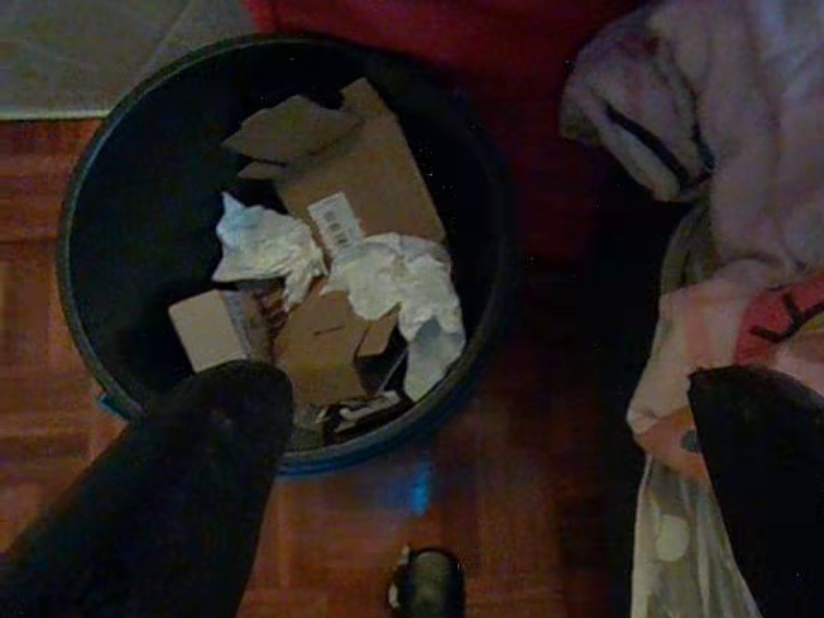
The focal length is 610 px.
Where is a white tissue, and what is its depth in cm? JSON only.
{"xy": [267, 245], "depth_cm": 51.7}
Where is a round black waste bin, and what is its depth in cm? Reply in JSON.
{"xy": [141, 210], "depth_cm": 44.2}
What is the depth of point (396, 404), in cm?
46.5
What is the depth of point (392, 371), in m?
0.46
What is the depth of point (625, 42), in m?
0.34
